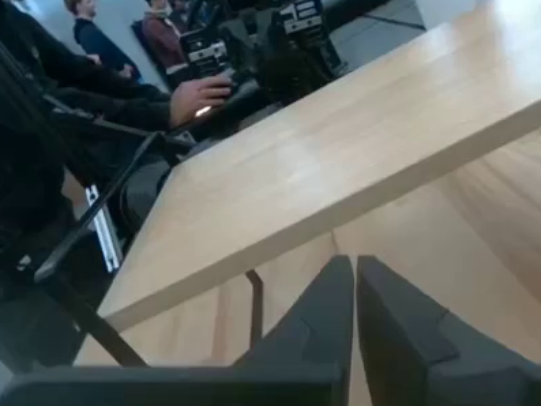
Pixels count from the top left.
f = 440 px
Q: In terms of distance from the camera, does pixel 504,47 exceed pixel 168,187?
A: No.
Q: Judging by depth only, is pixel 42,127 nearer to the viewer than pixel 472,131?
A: No.
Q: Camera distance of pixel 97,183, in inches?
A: 31.4 inches.
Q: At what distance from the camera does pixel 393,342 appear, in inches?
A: 2.8 inches.
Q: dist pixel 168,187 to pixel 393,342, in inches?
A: 13.0 inches.
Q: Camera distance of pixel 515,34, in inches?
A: 10.1 inches.
